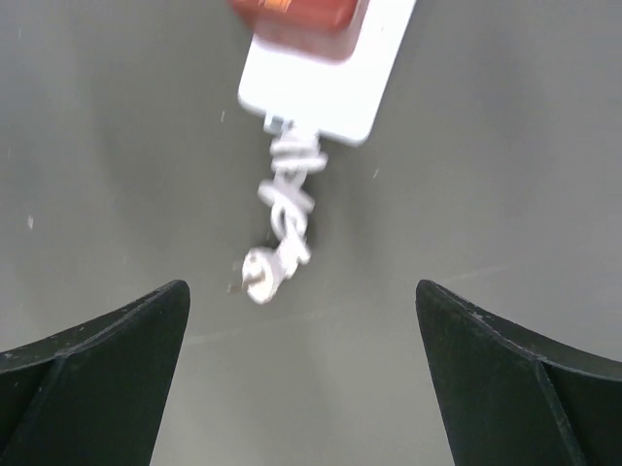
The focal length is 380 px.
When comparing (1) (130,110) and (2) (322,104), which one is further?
(1) (130,110)

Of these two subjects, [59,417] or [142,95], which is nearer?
[59,417]

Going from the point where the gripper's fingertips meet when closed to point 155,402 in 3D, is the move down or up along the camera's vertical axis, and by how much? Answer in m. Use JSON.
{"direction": "down", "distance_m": 0.031}

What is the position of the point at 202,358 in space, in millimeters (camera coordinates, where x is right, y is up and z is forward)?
(-81, -92, 284)

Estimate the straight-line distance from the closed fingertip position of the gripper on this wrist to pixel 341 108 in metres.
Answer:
0.11

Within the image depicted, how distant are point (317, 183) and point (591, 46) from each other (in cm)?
17.8

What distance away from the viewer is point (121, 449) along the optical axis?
0.317 ft

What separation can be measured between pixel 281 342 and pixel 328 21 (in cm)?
20.5

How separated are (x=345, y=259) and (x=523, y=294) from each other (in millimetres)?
118

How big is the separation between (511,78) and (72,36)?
0.28 meters

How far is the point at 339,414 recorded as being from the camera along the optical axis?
278 millimetres

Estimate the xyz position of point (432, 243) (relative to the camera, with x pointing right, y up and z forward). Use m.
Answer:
(0.080, -0.005, 0.249)

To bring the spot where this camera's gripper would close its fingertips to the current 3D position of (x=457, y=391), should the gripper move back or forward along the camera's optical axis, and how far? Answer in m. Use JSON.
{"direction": "back", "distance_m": 0.040}

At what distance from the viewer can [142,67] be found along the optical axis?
0.826 ft

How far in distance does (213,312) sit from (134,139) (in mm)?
133

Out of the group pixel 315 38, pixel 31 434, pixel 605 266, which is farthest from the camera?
pixel 605 266

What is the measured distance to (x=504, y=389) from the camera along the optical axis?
82 mm

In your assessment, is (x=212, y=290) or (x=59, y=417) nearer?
(x=59, y=417)

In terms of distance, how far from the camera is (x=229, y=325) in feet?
0.91

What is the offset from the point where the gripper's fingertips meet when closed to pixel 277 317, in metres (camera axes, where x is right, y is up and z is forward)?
(-0.020, -0.038, 0.122)

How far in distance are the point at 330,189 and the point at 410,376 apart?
0.14 metres

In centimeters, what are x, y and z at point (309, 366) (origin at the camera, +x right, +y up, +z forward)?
(-0.1, -9.4, 27.4)

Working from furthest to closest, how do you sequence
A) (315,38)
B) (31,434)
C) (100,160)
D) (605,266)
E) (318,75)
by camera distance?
(100,160)
(605,266)
(318,75)
(315,38)
(31,434)

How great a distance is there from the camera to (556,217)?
0.24 meters

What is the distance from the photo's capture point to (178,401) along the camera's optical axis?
0.961ft

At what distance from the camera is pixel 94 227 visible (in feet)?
0.91

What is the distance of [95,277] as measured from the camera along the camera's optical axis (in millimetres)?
283
